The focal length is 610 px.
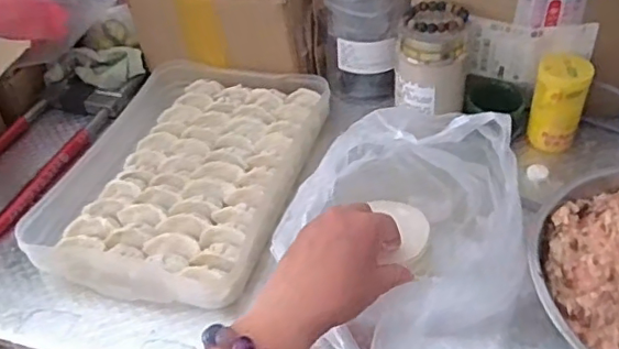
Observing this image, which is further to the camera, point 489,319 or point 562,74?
point 562,74

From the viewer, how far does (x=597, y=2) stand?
606 millimetres

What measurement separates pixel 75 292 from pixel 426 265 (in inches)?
12.21

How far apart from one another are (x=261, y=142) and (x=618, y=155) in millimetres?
380

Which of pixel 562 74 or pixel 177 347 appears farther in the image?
pixel 562 74

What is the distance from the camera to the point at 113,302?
0.538 metres

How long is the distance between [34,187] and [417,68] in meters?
0.412

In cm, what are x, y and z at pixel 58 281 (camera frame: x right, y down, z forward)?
(-22.8, 9.7, 56.0)

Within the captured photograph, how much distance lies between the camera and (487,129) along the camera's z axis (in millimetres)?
488

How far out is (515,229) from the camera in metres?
0.483

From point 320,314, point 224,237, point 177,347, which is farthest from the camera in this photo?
point 224,237

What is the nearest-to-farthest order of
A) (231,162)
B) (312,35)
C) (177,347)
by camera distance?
(177,347) → (231,162) → (312,35)

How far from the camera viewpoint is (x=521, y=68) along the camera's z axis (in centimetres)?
64.9

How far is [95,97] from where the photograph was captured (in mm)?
744

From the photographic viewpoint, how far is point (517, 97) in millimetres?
655

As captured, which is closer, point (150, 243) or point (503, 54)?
point (150, 243)

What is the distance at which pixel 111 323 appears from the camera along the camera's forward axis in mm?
525

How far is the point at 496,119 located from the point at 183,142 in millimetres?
335

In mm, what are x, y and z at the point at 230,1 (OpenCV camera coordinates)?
(-90, -197, 699)

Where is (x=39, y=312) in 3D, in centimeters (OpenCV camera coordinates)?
(-23.7, 12.0, 53.9)

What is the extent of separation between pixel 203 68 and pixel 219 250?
0.289 metres

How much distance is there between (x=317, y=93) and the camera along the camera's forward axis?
69.8cm

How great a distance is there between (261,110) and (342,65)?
106mm
